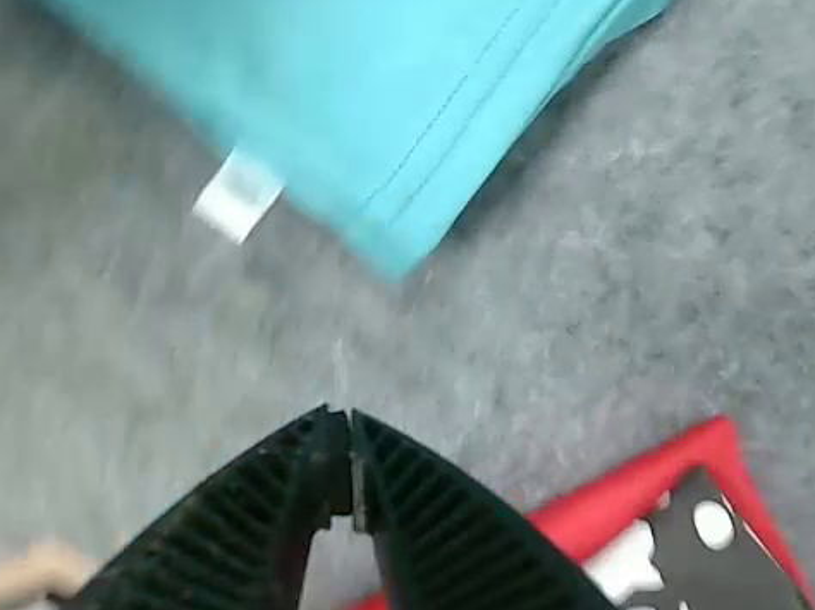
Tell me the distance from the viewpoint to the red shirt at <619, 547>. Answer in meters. I'd say 0.22 meters.
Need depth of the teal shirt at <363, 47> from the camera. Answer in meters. Roughly 0.19 meters.
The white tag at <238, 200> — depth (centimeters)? 20 centimeters from the camera.
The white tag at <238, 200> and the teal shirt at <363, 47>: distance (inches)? Looks like 2 inches.
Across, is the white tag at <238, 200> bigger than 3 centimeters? No.
